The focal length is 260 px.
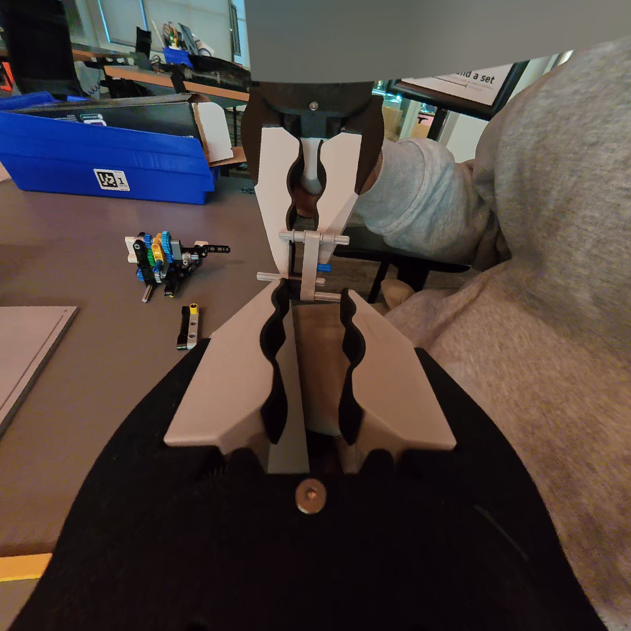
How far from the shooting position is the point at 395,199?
273mm

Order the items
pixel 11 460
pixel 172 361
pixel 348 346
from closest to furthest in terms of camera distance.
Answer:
pixel 348 346 → pixel 11 460 → pixel 172 361

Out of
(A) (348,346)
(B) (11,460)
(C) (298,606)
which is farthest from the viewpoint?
(B) (11,460)

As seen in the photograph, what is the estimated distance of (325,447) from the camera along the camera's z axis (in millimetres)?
208

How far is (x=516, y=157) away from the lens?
0.213m

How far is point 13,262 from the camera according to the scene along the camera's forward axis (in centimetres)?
28.5

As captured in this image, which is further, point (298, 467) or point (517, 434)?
point (298, 467)

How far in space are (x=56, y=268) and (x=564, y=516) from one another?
0.440 m

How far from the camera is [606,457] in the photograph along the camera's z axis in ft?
0.351

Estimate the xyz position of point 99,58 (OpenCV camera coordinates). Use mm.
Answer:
(-2360, -2809, 2895)

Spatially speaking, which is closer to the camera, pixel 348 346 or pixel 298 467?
pixel 348 346

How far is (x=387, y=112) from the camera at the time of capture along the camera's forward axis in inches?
154.65

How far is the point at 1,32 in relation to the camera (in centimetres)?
139.5

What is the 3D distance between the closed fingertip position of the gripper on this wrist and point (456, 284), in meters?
0.454

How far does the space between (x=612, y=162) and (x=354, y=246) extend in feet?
0.837

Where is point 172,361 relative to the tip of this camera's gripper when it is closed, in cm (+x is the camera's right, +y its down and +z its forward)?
(-12.2, 5.4, 7.4)

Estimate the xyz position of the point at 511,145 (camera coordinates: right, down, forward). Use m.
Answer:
(0.160, -0.139, 0.217)

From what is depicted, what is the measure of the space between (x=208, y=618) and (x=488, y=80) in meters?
0.804

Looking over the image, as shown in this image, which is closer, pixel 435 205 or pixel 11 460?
pixel 11 460

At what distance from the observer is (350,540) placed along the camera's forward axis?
0.146 feet

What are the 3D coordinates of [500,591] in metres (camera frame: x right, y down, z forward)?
(0.028, 0.041, 0.040)

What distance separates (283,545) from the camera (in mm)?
44

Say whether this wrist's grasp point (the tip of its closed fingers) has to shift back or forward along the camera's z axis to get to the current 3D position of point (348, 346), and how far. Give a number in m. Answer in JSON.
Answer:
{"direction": "back", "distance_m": 0.045}

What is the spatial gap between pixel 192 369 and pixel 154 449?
1.01 inches

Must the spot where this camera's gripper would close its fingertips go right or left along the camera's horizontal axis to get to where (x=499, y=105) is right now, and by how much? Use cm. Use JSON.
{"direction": "right", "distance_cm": 38.1}

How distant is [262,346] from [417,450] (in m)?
0.056
